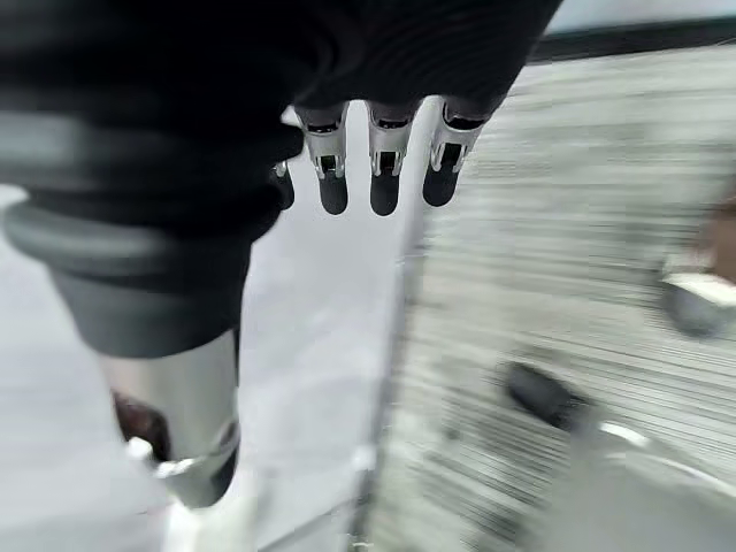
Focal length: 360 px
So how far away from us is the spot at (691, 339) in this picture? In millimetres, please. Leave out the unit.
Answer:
483
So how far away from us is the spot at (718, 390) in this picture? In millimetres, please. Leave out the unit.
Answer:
457
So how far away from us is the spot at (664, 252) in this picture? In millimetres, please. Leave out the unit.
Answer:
521
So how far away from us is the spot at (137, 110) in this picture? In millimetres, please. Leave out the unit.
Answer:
47
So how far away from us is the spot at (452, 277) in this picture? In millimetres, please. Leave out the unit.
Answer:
671
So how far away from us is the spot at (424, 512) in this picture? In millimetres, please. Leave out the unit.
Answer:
628
